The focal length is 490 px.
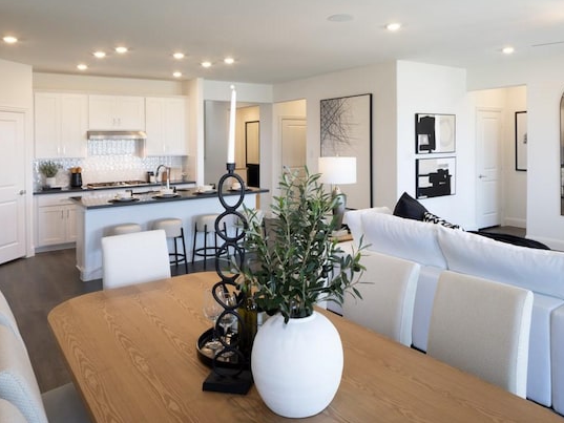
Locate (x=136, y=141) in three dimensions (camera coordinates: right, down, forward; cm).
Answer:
(-249, -120, 848)

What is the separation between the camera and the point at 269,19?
15.4 ft

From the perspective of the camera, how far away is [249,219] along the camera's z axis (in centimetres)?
142

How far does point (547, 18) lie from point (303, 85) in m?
4.44

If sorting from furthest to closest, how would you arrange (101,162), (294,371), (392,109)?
(101,162) → (392,109) → (294,371)

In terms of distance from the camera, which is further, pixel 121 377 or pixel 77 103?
pixel 77 103

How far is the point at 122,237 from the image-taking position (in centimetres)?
284

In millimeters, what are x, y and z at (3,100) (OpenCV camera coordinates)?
(-3572, -1431, 6430)

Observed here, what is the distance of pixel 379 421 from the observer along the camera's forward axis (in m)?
1.33

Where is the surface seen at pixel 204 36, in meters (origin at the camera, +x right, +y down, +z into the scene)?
(-0.85, -1.93, 5.42)

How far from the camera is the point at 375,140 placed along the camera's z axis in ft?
23.5

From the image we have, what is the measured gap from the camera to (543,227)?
23.4 feet

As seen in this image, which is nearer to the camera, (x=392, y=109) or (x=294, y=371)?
(x=294, y=371)

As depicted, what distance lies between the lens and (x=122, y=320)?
2.11 metres

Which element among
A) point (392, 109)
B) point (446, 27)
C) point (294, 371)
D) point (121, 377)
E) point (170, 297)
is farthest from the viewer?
point (392, 109)

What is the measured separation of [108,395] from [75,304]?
96cm

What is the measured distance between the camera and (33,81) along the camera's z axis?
766cm

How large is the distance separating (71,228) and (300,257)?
692cm

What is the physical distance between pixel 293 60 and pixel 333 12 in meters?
2.42

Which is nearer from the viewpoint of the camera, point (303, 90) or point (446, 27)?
point (446, 27)

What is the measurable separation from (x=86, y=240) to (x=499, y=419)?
5199mm

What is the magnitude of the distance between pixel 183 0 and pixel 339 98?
3985 millimetres

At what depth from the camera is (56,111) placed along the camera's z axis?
7.44m
